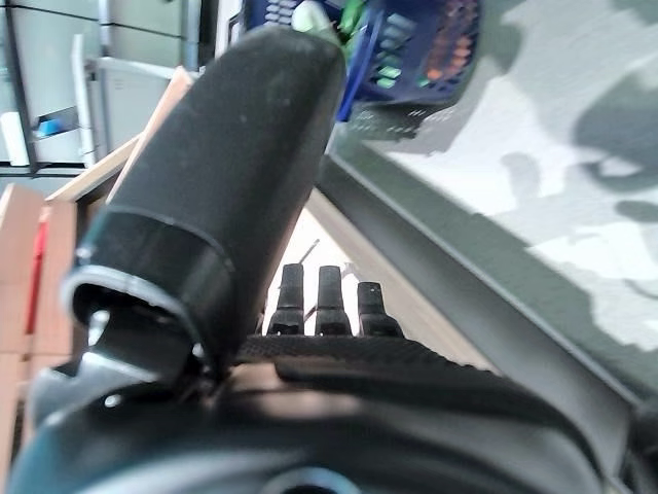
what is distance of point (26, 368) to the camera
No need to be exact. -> About 336 millimeters
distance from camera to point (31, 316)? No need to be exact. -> About 381 millimeters
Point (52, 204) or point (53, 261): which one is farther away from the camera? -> Point (52, 204)
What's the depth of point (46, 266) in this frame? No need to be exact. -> About 448 millimeters
